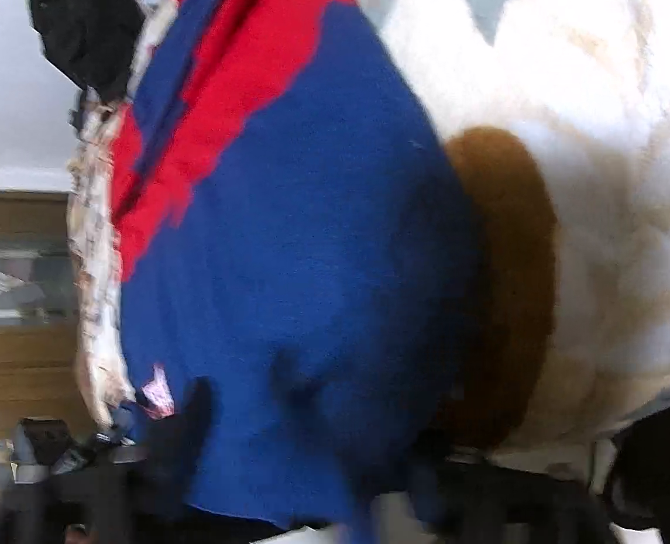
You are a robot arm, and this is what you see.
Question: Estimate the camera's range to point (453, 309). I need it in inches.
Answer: approximately 3.9 in

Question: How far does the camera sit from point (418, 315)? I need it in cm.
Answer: approximately 10.5 cm

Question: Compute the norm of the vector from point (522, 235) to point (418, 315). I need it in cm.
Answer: approximately 3.9 cm

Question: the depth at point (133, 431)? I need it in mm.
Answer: approximately 288 mm

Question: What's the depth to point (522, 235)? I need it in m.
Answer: approximately 0.083 m

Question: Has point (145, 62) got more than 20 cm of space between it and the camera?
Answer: yes

